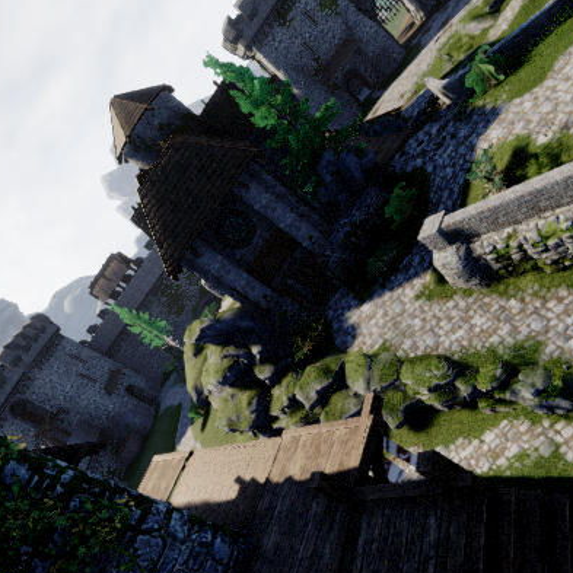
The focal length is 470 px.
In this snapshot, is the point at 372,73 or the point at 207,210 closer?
the point at 207,210

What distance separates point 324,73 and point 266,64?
719cm

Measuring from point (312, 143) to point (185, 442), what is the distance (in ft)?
92.7

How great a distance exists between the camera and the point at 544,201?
527 inches

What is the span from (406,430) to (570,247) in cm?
911

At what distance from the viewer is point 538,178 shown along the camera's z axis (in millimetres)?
13310

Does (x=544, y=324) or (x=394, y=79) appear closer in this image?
(x=544, y=324)

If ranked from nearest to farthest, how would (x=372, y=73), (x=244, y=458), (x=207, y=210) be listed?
(x=244, y=458) → (x=207, y=210) → (x=372, y=73)

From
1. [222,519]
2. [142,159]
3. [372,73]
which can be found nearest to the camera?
[222,519]

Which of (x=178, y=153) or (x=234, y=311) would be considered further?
(x=234, y=311)

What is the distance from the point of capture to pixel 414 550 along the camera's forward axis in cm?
735

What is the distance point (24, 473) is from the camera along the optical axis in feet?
32.8

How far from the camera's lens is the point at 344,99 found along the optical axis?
190 feet

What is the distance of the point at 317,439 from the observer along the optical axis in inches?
469

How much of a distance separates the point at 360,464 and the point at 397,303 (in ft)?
36.6

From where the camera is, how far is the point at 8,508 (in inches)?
376

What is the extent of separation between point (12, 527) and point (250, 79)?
2100cm

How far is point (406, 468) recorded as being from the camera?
1685 centimetres

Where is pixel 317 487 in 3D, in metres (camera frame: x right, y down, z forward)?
(0.63, 4.09, 9.07)

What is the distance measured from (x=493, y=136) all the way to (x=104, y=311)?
63238 mm

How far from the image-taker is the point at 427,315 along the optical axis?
1826cm

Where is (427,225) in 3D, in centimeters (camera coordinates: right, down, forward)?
(529, -223, 1715)

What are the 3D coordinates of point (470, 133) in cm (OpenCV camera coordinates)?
(754, -617, 1904)
